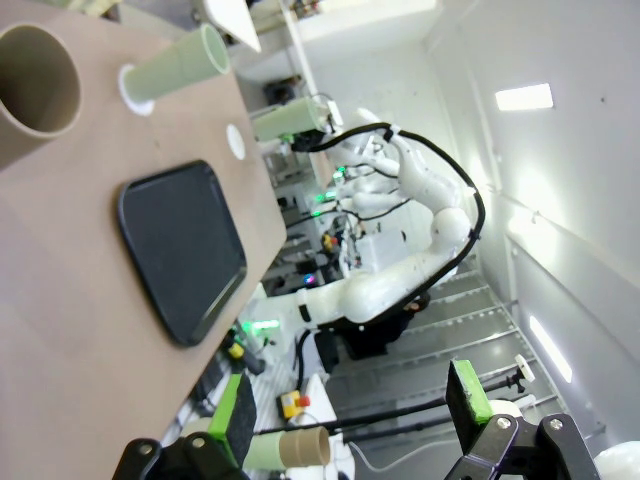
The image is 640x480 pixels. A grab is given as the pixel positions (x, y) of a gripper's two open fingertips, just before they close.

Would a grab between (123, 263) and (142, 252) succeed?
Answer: Yes

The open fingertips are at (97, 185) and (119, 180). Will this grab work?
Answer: No

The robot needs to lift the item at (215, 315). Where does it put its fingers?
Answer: [[135, 287], [148, 269]]

